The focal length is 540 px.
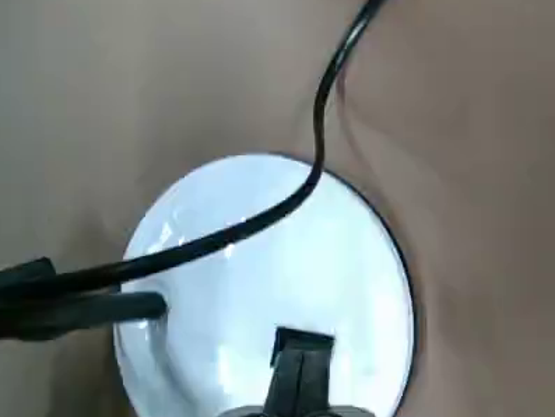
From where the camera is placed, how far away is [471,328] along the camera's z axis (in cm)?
19.3

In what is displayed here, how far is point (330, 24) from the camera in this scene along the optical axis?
228mm

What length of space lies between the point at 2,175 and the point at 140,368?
14.3 centimetres

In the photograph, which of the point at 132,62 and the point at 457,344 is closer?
the point at 457,344

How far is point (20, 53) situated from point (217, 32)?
0.130m

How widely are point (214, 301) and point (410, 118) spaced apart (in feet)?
0.364

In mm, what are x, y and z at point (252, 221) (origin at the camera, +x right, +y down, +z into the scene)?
(-10, 5, 218)

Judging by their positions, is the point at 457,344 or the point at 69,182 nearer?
the point at 457,344

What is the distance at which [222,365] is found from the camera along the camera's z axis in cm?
23.0

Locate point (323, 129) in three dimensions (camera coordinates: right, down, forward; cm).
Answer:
(2.0, -3.3, 22.6)

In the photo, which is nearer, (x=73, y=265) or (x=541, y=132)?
(x=541, y=132)

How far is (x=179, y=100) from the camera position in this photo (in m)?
0.262

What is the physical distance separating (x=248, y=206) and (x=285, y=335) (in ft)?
0.179

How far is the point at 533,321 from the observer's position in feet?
0.603

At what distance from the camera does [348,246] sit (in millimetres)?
209

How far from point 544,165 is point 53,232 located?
0.777 ft

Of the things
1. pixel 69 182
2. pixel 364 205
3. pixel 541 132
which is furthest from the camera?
pixel 69 182

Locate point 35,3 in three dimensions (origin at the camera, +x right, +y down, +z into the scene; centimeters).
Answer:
(-13.4, -11.5, 31.3)

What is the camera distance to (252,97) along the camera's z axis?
0.798ft

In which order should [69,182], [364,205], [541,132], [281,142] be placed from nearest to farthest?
1. [541,132]
2. [364,205]
3. [281,142]
4. [69,182]

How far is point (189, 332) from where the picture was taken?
0.238m

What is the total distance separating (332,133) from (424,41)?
53 mm

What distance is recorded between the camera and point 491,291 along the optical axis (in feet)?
0.626
